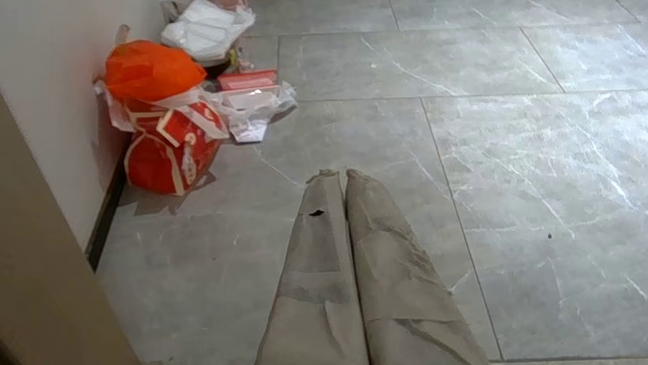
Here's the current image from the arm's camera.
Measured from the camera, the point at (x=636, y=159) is 4 feet away.
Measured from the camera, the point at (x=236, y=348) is 3 feet away.
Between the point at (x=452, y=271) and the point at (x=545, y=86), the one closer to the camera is the point at (x=452, y=271).
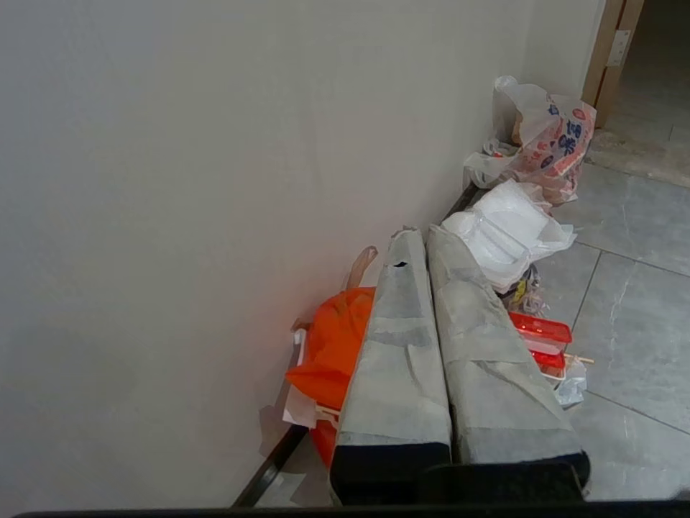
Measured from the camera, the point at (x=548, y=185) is 4 feet away.
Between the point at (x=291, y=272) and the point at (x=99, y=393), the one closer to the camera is the point at (x=99, y=393).
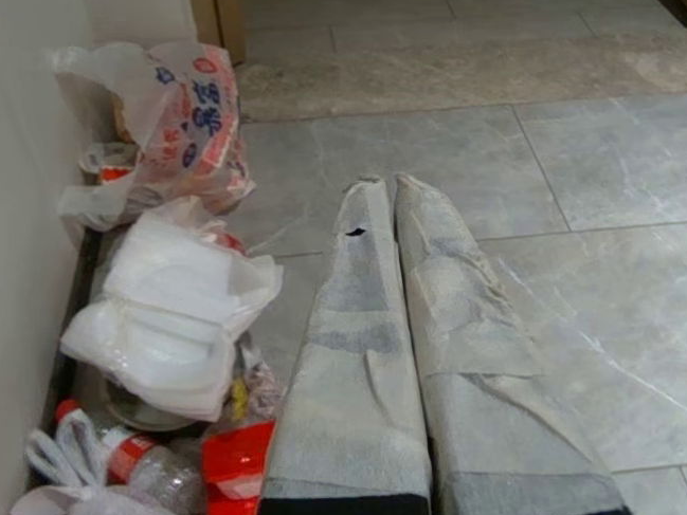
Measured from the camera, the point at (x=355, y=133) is 4 feet away.
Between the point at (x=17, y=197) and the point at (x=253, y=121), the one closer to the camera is the point at (x=17, y=197).
